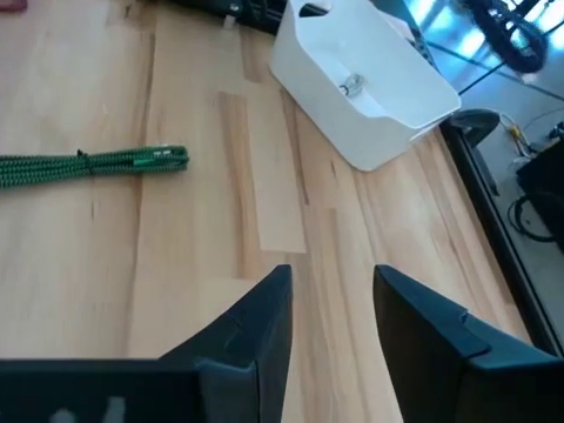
How far does the spot at pixel x=27, y=254 lie from the point of view of this shot? Tell me briefly.
Answer:
Approximately 24.2 centimeters.
Which is closer: the spot at pixel x=69, y=261, the spot at pixel x=525, y=228? Tell me briefly.
Answer:
The spot at pixel x=69, y=261, by the look of it.
does the spot at pixel x=213, y=329 sit closer to the lens than the spot at pixel x=244, y=40 does
(Y/N)
Answer:
Y
Looking at this photo, what's the depth of the spot at pixel x=185, y=102? Tell me briefly.
Answer:
Roughly 36.2 centimeters.
From the camera, how far is the spot at pixel x=322, y=375? Tell me briefly.
Answer:
Roughly 27.5 centimeters.
